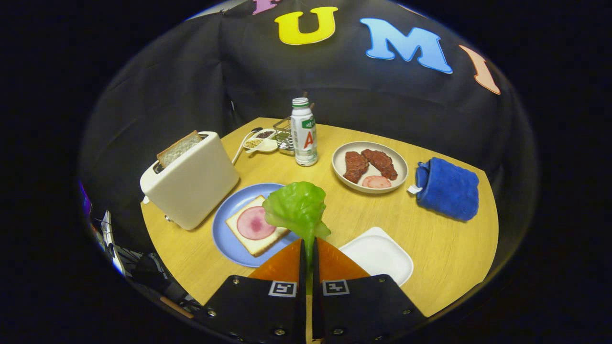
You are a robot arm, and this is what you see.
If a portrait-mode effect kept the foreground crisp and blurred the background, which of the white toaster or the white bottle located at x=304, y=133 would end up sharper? the white toaster
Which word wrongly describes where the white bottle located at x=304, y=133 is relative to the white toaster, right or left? left
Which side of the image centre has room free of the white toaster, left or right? right
